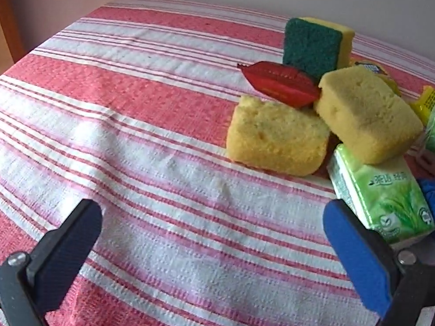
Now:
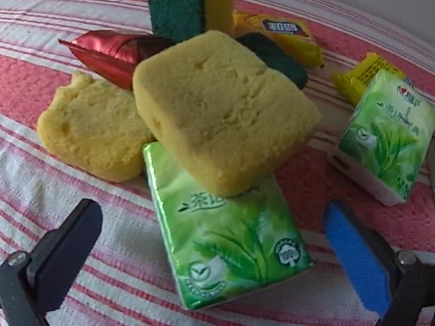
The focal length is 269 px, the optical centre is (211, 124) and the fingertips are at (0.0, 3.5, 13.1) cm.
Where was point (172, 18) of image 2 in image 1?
[308, 55]
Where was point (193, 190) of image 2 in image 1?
[374, 174]
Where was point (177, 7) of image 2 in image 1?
[317, 47]
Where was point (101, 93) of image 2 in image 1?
[277, 111]
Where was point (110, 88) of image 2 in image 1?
[281, 107]
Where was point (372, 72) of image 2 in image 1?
[432, 100]
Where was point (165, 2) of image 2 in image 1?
[305, 43]
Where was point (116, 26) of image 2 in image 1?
[238, 60]
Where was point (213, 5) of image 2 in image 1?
[343, 47]
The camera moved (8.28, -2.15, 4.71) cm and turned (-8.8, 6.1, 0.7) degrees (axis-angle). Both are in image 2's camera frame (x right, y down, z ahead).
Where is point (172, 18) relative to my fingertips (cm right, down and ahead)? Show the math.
In image 1: (308, 55)
Lens distortion: too large to triangulate
Depth ≈ 15.7 cm
Right of the camera ≈ -2.5 cm
Down from the camera ≈ -6.6 cm
From the fingertips = (right, down, depth) - fingertips = (-2.5, -6.6, 15.7) - (0.0, 3.5, 13.1) = (-2.5, -10.1, 2.6) cm
Between the fingers? no
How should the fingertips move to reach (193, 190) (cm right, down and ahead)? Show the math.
In image 1: (374, 174)
Lens distortion: too large to triangulate
Depth ≈ 10.2 cm
Right of the camera = (x - centre x) · depth / focal length = (193 - 211) · 10.2 / 269 = -0.7 cm
Down from the camera = (y - centre y) · depth / focal length = (190 - 124) · 10.2 / 269 = 2.5 cm
From the fingertips = (right, down, depth) - fingertips = (-0.7, 2.5, 10.2) - (0.0, 3.5, 13.1) = (-0.7, -1.0, -2.9) cm
Between the fingers? maybe
